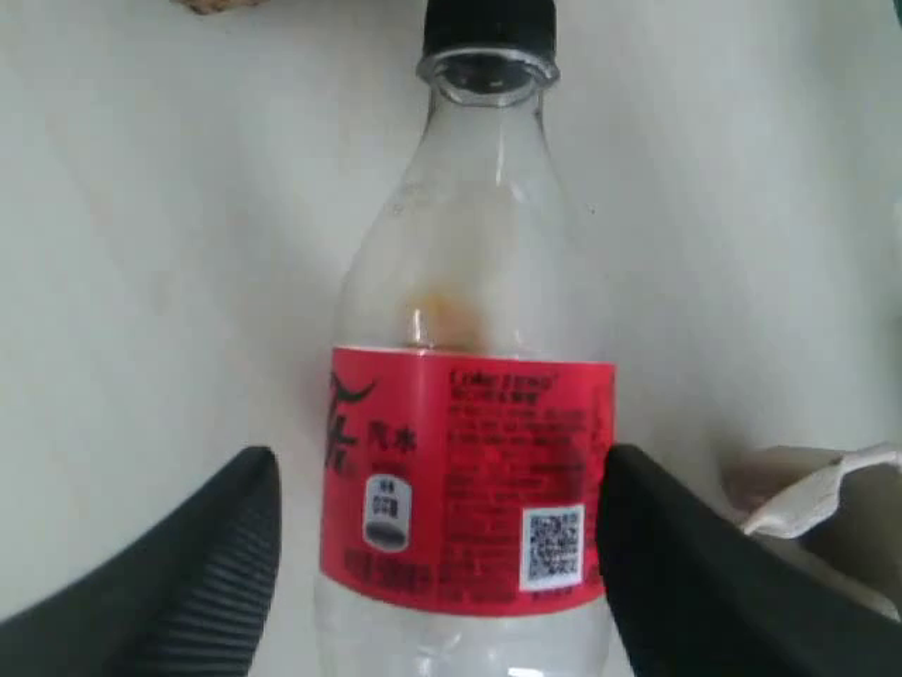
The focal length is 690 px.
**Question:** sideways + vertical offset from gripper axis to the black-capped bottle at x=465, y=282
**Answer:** 4 millimeters to the right, 29 millimeters up

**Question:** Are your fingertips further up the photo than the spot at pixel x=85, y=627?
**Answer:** yes

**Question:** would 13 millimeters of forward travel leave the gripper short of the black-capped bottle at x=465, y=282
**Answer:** yes

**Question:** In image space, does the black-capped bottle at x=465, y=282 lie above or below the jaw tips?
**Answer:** above

